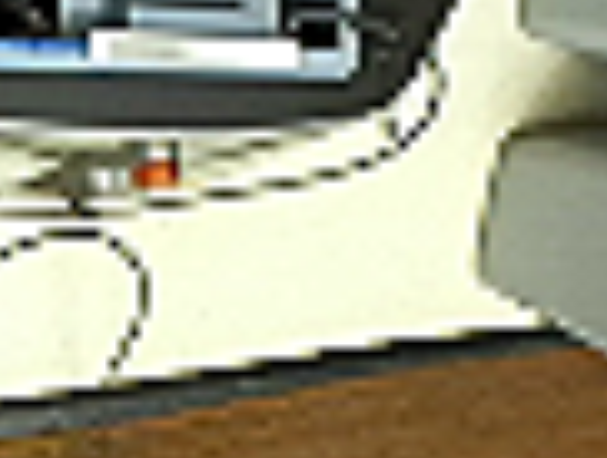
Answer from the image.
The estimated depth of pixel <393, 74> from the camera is 539 millimetres.
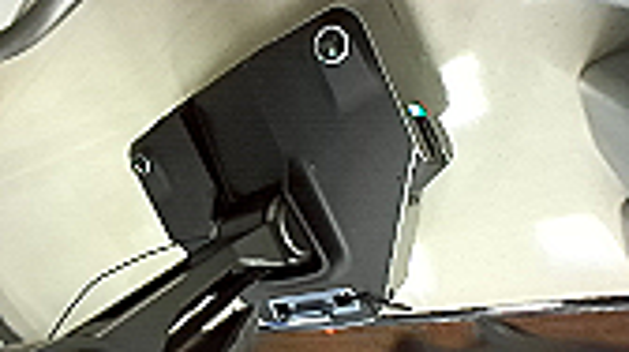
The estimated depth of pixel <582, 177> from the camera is 715 millimetres.
